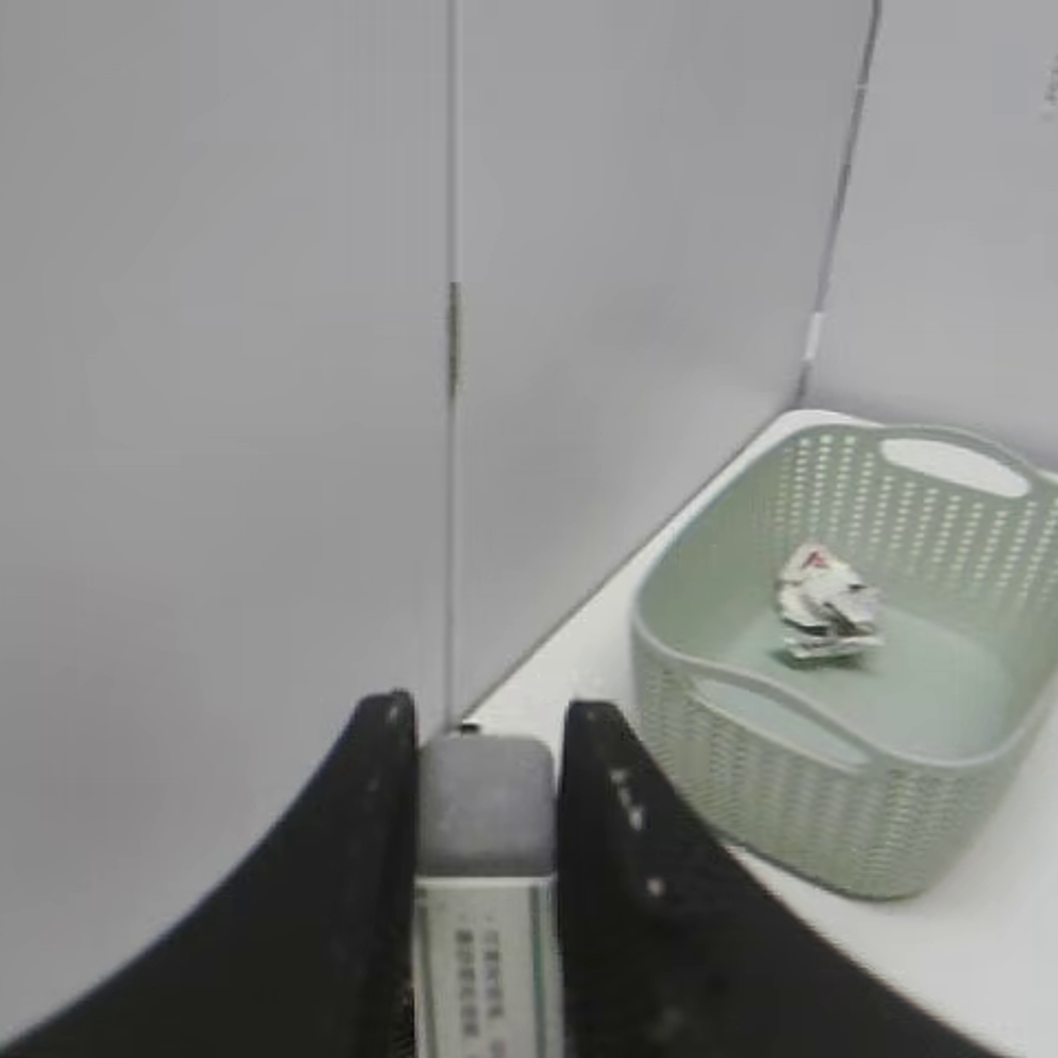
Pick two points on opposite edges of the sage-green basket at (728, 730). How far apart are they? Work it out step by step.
True span ≈ 15.3 cm
Edge pixels: (667, 544), (1036, 729)
Span in pixels = √((1036 − 667)² + (729 − 544)²) = 413 px
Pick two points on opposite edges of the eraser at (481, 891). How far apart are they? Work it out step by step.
True span ≈ 1.3 cm
Edge pixels: (415, 891), (554, 891)
Span in pixels = 554 − 415 = 139 px
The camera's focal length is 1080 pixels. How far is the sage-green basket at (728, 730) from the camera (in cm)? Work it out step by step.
Depth = focal length × true span / span in pixels = 1080 × 15.3 / 413 = 40.0 cm
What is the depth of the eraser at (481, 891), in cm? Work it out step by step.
Depth = focal length × true span / span in pixels = 1080 × 1.3 / 139 = 10.1 cm
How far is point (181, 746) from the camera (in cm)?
35.4
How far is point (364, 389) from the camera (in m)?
0.37
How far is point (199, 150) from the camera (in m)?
0.28
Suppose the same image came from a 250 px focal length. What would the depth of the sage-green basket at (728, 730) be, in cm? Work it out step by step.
Depth = focal length × true span / span in pixels = 250 × 15.3 / 413 = 9.3 cm
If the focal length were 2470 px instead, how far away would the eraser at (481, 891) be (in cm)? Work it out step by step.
Depth = focal length × true span / span in pixels = 2470 × 1.3 / 139 = 23.1 cm
